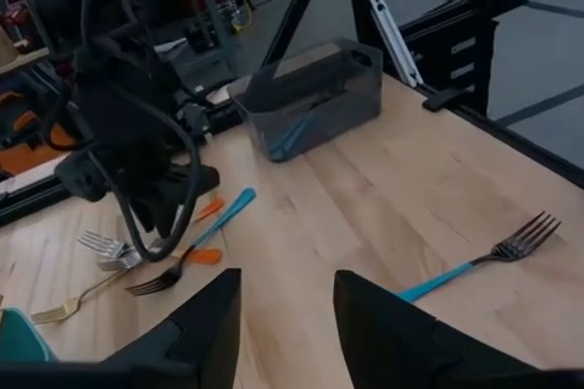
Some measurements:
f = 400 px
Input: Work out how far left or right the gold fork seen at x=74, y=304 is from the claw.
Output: 0.225 m left
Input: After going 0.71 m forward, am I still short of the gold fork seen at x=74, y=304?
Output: no
